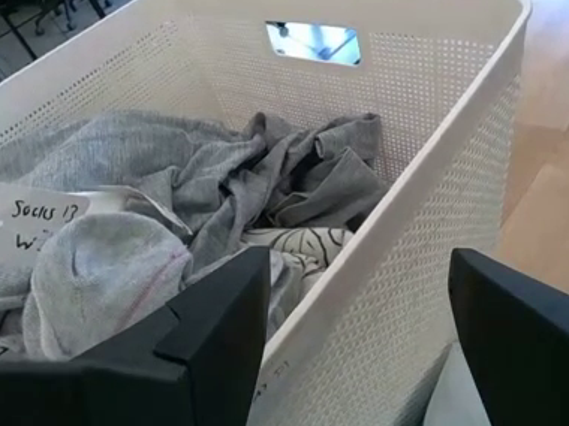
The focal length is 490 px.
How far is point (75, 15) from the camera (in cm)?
380.0
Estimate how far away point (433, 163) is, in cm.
17.0
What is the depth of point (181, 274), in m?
0.194
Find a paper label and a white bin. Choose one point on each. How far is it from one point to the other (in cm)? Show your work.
Paper label: pixel (29, 213), depth ≈ 21.3 cm
White bin: pixel (178, 57), depth ≈ 39.8 cm
Gap in the image plane ≈ 12.0 cm
Depth gap = 39.8 - 21.3 = 18.5 cm
Straight-line distance = sqrt(gap in the image plane^2 + depth gap^2) = sqrt(12.0^2 + 18.5^2) = 22.1 cm
